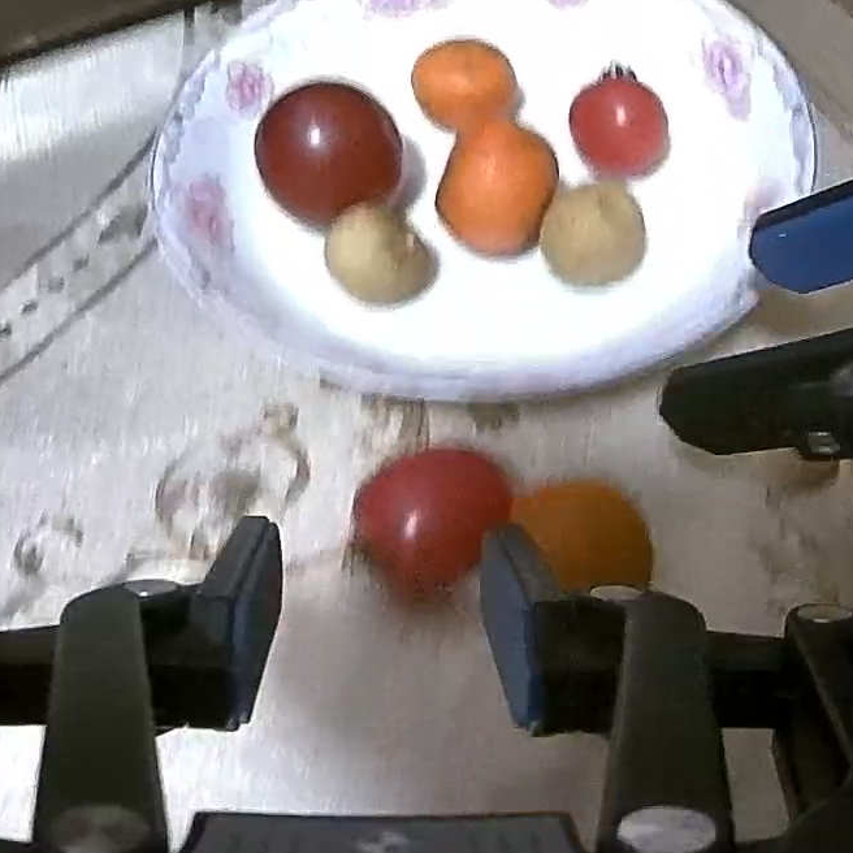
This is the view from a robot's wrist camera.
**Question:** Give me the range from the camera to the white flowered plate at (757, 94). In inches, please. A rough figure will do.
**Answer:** approximately 10 in

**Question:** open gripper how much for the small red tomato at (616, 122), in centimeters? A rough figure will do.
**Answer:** approximately 3 cm

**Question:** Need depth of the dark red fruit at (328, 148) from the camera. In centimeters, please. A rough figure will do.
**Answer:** approximately 25 cm

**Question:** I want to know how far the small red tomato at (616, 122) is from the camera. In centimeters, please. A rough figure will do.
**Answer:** approximately 26 cm

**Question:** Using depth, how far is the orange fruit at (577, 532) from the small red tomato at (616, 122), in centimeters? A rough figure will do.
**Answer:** approximately 13 cm

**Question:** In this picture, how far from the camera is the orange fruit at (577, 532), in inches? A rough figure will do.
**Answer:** approximately 7 in

